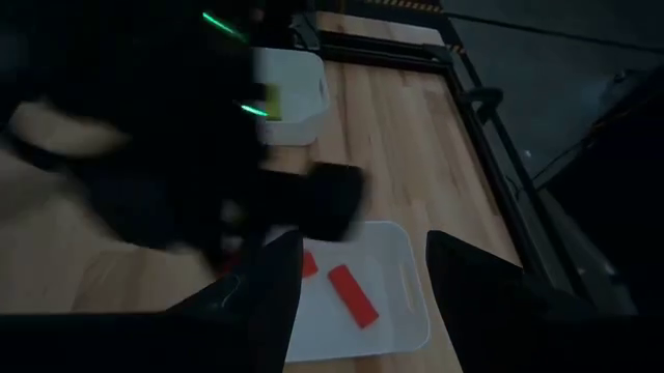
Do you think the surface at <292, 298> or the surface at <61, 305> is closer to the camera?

The surface at <292, 298>.

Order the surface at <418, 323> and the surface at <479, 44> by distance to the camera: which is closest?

The surface at <418, 323>.

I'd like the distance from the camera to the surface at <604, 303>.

Approximately 1481 millimetres.

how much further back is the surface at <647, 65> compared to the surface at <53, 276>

Approximately 2956 millimetres.

